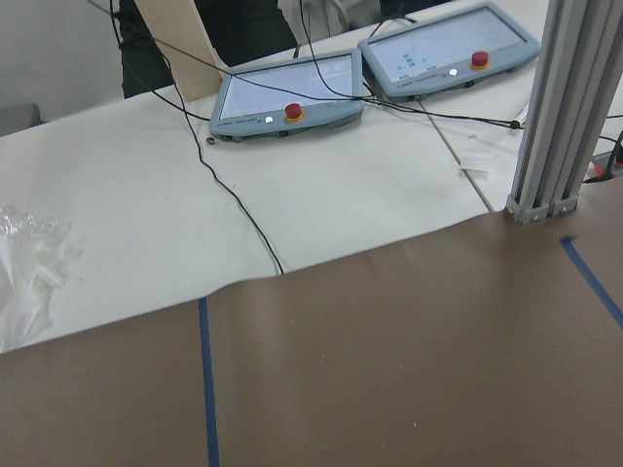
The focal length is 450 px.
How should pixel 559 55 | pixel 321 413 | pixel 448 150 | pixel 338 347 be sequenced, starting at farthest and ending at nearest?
pixel 448 150 > pixel 338 347 > pixel 321 413 > pixel 559 55

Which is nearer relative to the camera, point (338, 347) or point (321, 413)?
point (321, 413)

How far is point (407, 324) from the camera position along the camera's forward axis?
435 millimetres

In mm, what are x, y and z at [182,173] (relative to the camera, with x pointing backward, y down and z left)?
(-702, -97, 200)

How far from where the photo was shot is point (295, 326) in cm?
45.6

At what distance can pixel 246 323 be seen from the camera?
0.467m

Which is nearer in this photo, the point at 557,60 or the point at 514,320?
the point at 557,60

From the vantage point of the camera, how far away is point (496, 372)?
39.9 centimetres

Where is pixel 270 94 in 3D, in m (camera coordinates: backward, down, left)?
(-0.789, -0.246, 0.073)

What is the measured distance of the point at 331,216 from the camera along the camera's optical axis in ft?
1.738

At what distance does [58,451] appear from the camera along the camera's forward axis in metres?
0.428

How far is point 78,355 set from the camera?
0.481 metres

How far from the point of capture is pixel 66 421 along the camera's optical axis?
0.443m

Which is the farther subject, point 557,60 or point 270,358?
point 270,358

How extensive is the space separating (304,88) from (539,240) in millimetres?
479

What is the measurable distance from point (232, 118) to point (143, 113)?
0.628 feet

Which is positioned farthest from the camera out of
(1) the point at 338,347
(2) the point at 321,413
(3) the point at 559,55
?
(1) the point at 338,347

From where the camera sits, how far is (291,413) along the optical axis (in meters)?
0.410

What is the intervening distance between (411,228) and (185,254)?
10.40 inches

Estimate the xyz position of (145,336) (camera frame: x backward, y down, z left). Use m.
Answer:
(-0.480, 0.106, 0.176)

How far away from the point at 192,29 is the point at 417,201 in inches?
21.00

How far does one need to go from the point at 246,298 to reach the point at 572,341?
0.313 meters

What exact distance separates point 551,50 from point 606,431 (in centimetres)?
30.3
